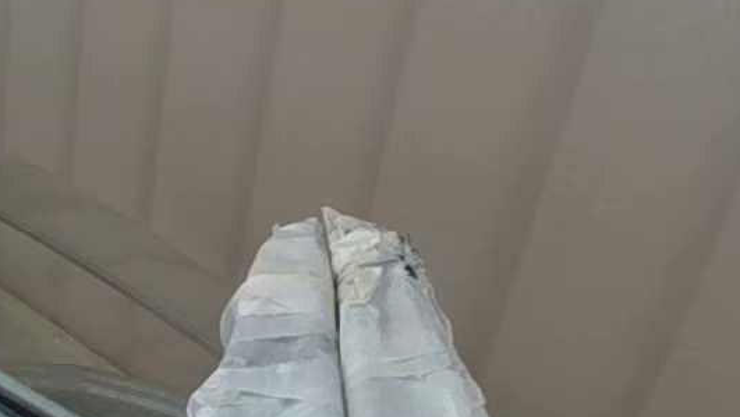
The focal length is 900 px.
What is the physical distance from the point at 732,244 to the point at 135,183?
0.322 meters

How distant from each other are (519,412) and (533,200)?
0.097m

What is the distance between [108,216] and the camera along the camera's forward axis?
54.1 centimetres

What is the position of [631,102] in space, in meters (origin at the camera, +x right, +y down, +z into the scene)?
(0.097, -0.039, 0.358)

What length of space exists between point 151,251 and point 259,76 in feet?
0.444

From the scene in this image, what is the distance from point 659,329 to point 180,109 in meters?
0.269

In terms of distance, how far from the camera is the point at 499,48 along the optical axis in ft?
1.257

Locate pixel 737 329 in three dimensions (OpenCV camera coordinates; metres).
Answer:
(0.135, 0.046, 0.350)

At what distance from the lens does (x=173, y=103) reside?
0.492 meters

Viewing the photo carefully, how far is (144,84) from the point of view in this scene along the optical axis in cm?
50.2

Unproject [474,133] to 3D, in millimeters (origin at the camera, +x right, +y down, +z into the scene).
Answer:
(43, -31, 396)

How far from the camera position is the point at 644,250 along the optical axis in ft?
1.195

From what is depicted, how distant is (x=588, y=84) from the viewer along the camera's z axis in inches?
14.39

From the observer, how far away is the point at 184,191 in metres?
0.499

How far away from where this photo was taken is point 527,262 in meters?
0.391

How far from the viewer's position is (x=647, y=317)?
1.207ft
